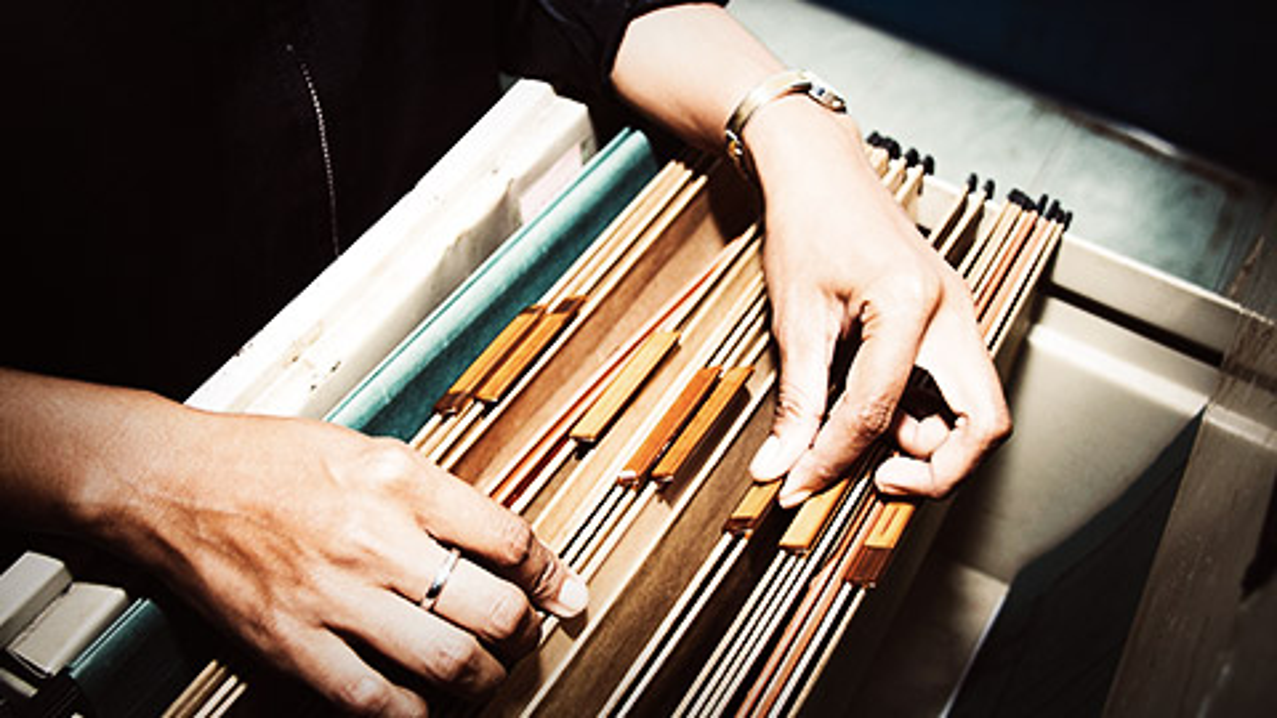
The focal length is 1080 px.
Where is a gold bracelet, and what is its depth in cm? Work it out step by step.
Position in the image: (772, 94)
Edge pixels: (727, 139), (818, 78)
Size in pixels = sqrt((818 - 727)^2 + (139 - 78)^2) = 110 px
True size ≈ 5.3 cm
Distance = focal length * true size / size in pixels = 1080 * 5.3 / 110 = 52.0 cm
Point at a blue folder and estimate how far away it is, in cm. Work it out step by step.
Position in the image: (496, 293)
Edge pixels: (357, 429), (647, 144)
Size in pixels = sqrt((647 - 357)^2 + (429 - 144)^2) = 407 px
True size ≈ 18.6 cm
Distance = focal length * true size / size in pixels = 1080 * 18.6 / 407 = 49.4 cm
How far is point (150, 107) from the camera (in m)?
0.475
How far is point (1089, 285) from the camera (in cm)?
58.1
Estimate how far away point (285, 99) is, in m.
0.521
